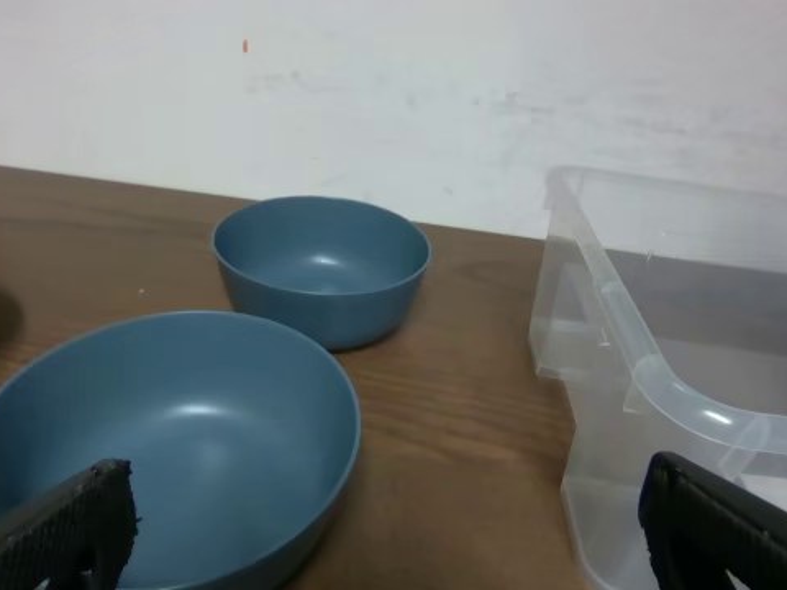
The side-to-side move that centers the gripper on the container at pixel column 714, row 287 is 0.27m to the right.
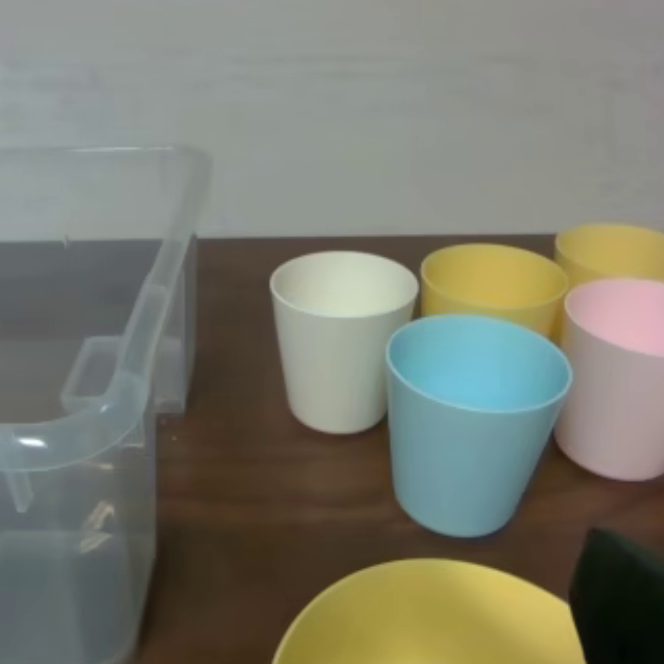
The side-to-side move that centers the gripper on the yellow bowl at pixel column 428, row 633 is 0.07m to the right.
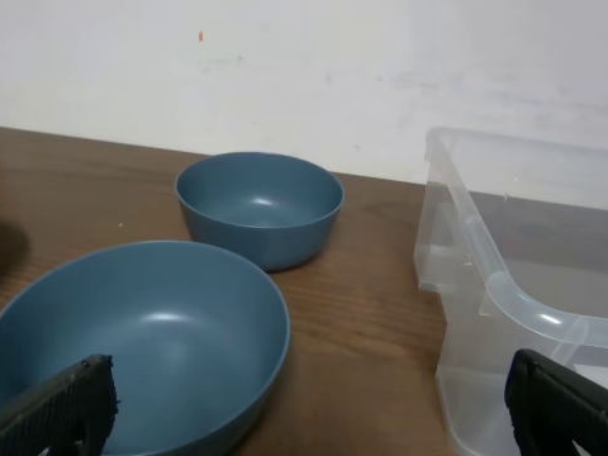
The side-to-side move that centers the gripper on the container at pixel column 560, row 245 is 0.28m to the right.
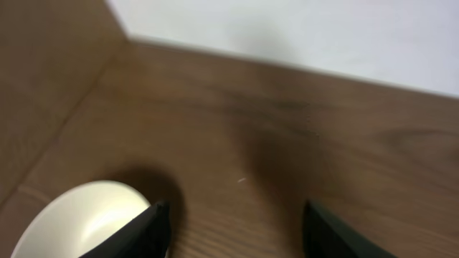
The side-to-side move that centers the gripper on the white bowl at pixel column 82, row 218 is 0.19m to the left.
